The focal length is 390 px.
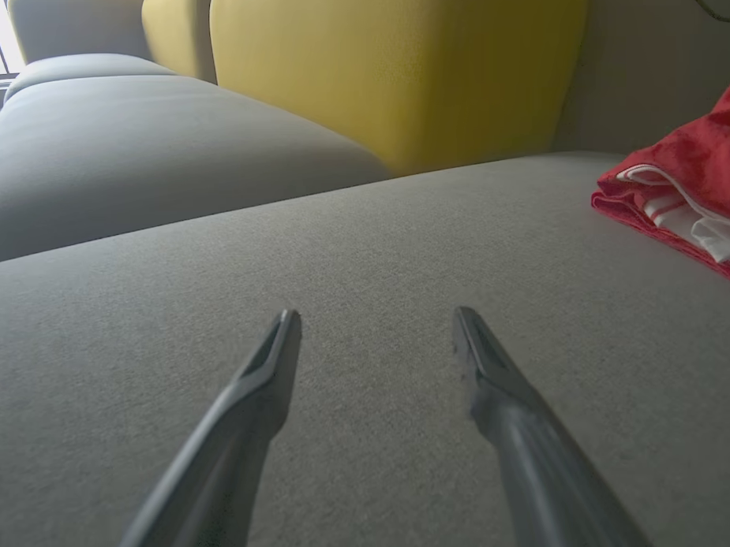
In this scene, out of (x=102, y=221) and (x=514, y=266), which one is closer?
(x=514, y=266)

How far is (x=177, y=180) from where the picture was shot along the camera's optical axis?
0.459 meters

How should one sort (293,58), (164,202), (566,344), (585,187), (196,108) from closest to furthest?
(566,344)
(585,187)
(164,202)
(196,108)
(293,58)

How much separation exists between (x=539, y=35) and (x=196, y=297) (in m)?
0.624

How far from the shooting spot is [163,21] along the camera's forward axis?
1.640 m

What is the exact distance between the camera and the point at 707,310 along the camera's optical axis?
20.9cm

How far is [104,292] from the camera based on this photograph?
0.209m

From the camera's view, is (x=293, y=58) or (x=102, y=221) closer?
(x=102, y=221)

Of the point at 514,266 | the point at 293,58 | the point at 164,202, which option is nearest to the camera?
the point at 514,266

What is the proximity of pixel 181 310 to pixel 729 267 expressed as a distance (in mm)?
353

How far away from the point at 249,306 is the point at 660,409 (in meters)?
0.189

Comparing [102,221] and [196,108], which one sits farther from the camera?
[196,108]

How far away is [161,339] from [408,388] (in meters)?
0.113

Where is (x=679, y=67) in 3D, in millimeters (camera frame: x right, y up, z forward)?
(451, 295, 513)

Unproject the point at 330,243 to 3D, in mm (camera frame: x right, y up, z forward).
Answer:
(-23, 21, 260)

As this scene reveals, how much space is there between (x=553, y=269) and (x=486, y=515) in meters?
0.161

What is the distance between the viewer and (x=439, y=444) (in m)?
0.136

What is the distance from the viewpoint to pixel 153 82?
960mm

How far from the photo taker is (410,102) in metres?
0.573

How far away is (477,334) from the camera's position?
9.0 cm

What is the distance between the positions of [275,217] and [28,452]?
20.4 cm

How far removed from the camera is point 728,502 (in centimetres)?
12.4

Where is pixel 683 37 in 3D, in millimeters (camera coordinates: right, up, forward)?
(446, 331, 497)
